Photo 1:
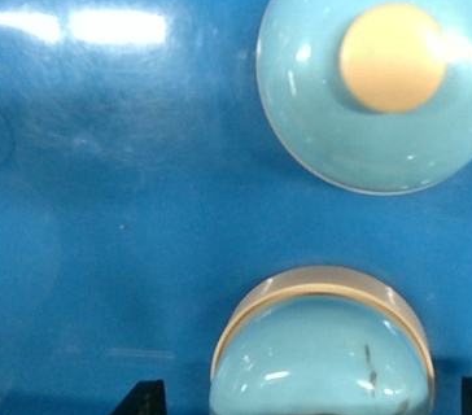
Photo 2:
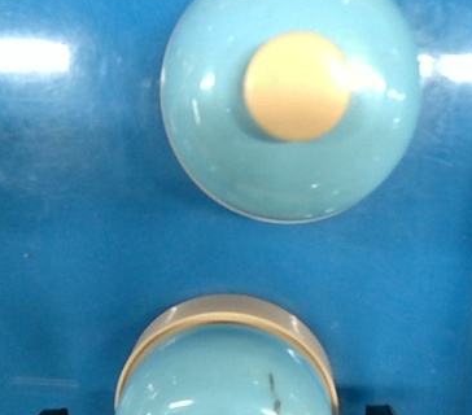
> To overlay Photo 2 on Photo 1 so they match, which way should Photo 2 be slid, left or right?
Right.
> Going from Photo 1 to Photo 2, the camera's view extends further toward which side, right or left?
Right.
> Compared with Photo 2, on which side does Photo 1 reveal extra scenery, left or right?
Left.
